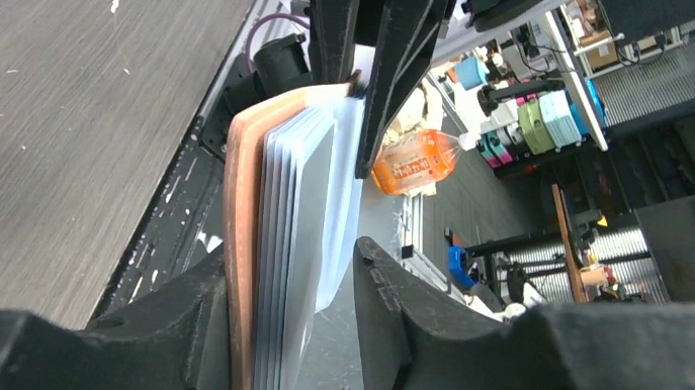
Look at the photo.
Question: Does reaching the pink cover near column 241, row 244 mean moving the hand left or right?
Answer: left

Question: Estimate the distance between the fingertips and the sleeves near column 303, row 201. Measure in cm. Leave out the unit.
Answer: 4.5

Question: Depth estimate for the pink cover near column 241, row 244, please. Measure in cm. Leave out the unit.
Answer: 9.9

